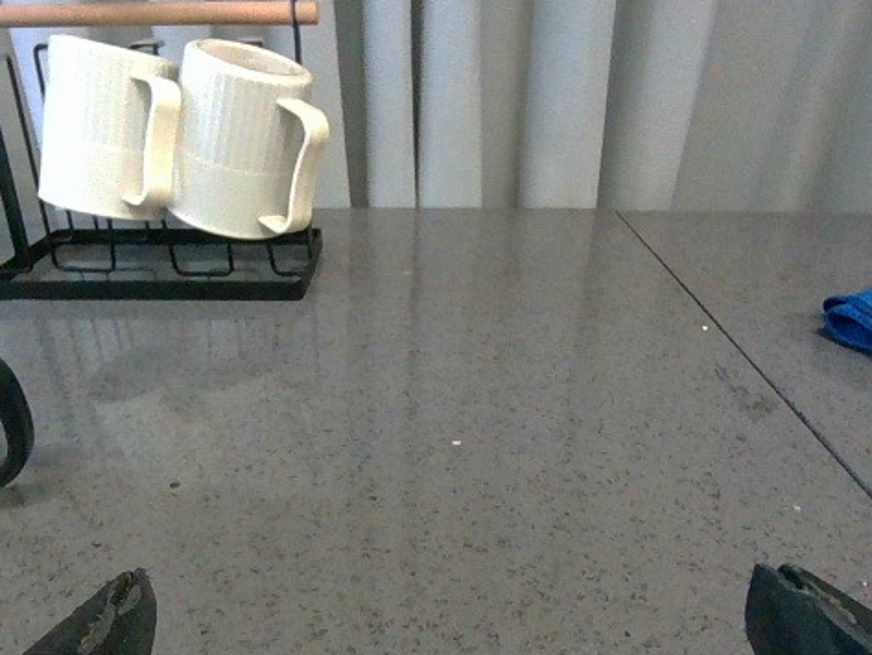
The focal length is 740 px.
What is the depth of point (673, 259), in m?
0.569
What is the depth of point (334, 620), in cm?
24.3
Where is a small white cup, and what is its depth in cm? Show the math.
Pixel: (113, 98)
Edges: (101, 214), (117, 47)
Size in pixels = √((117 − 101)² + (214 − 47)²) = 168 px
True size ≈ 9.6 cm
Depth = focal length × true size / size in pixels = 740 × 9.6 / 168 = 42.3 cm
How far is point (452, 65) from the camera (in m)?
0.655
